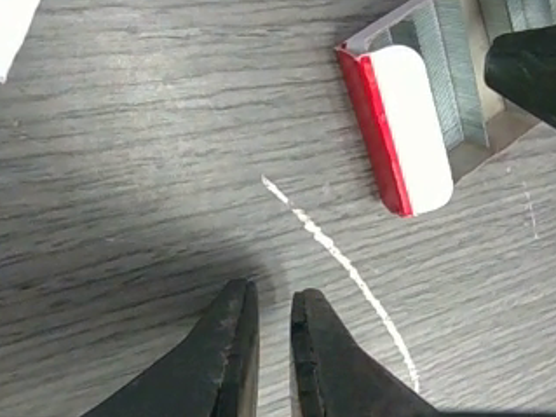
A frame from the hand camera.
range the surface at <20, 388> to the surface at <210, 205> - 0.046 m
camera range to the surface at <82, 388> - 0.137 m
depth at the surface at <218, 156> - 0.140 m
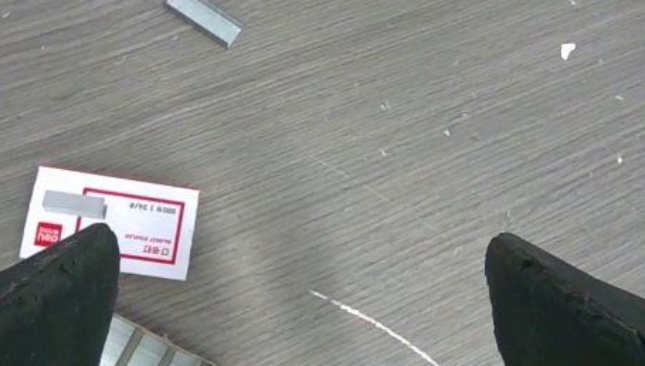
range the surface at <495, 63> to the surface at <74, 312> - 0.253 m
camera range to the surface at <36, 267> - 0.110 m
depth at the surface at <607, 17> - 0.329 m
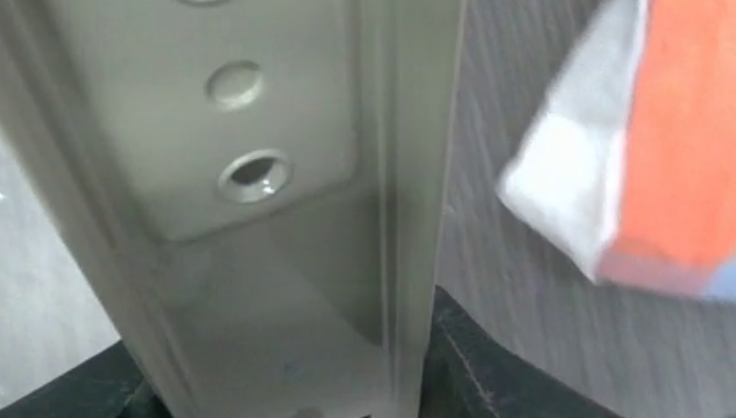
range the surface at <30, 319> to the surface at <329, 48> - 0.202 m
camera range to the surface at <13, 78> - 0.051 m
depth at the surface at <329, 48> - 0.062 m
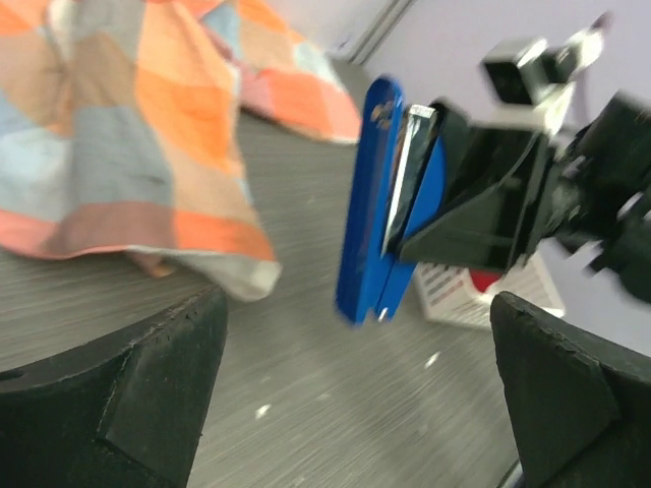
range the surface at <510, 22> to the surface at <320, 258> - 0.512 m
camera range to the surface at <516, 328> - 0.117 m
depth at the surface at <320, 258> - 0.514 m
